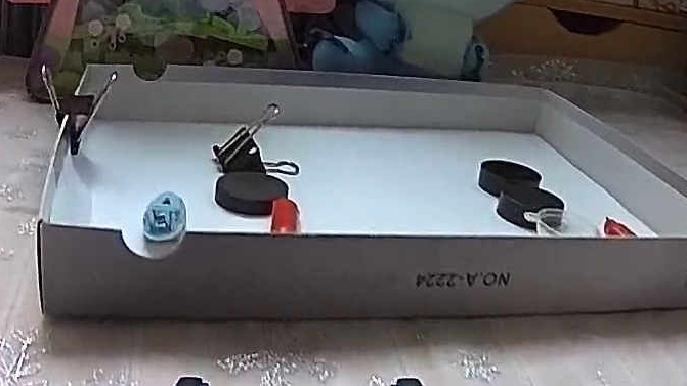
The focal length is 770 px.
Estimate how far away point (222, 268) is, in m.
0.250
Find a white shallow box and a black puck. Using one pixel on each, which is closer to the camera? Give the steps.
White shallow box: at (409, 263), depth ≈ 26.3 cm
Black puck: at (244, 194), depth ≈ 34.1 cm
Compare the depths: 26.3 < 34.1
Closer: white shallow box
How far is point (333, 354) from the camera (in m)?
0.250
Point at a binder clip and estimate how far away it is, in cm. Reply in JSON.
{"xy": [73, 115], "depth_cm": 34.6}
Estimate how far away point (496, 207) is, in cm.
38.3
